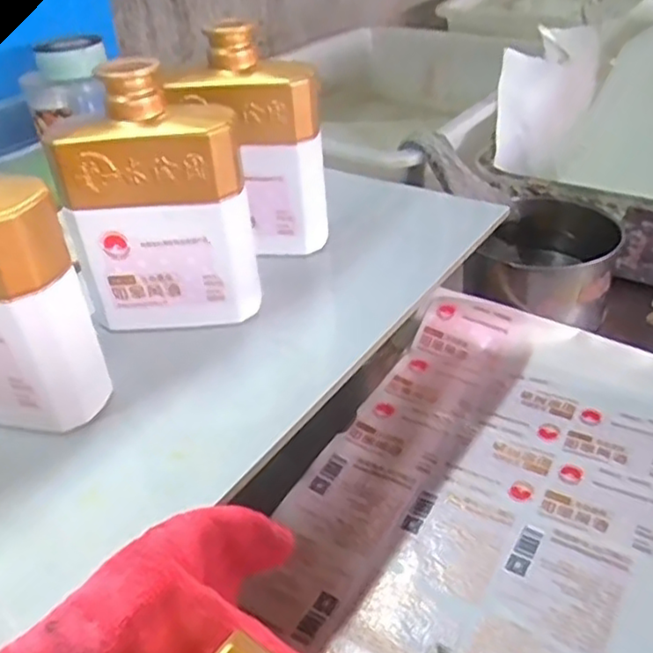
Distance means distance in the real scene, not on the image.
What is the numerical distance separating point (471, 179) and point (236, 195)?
319 mm

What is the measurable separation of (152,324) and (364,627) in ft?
0.77

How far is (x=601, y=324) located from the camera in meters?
0.62

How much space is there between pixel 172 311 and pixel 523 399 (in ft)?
0.95

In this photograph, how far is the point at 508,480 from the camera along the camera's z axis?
1.603ft

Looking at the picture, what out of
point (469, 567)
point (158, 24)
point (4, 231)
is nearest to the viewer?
point (4, 231)

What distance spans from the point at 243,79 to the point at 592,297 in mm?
341

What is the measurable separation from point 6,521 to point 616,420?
0.43m

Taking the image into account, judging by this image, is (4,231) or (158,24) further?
(158,24)

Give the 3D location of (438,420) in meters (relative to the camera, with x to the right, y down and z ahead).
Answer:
(0.089, 0.075, 0.544)

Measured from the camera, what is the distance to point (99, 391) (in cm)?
39.8

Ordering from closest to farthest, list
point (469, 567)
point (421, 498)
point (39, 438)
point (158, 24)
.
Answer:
point (39, 438)
point (469, 567)
point (421, 498)
point (158, 24)

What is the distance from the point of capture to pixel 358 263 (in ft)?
1.89

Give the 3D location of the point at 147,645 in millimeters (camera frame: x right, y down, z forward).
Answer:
(-70, 125, 268)

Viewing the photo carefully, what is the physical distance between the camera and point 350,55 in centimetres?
124.6

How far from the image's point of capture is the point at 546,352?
23.07 inches

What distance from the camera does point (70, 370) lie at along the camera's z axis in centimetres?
36.9

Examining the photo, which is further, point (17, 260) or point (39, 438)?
point (39, 438)

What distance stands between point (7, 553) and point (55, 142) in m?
0.23

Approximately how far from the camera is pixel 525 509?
1.530 feet

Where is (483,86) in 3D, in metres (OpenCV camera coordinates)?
(0.231, -0.353, 1.005)

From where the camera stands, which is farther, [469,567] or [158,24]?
[158,24]

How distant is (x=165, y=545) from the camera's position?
0.967 feet
